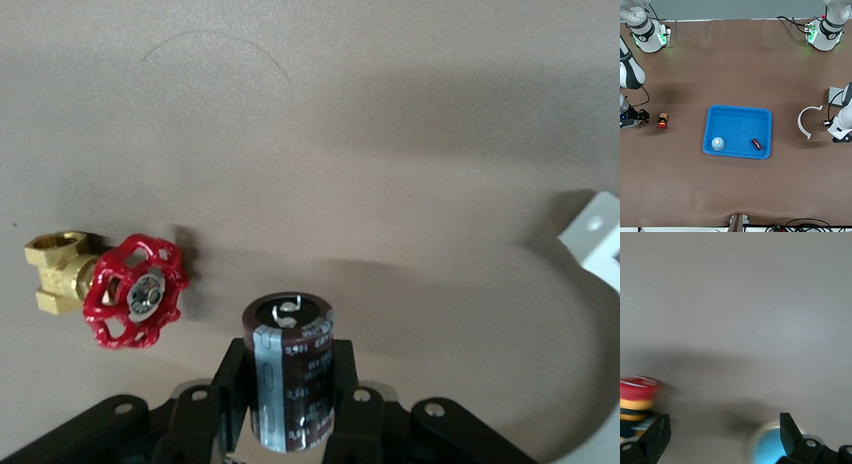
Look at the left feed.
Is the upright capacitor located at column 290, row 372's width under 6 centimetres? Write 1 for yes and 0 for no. 1
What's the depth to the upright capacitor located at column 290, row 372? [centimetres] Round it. 13
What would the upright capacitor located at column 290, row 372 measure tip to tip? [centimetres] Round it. 5
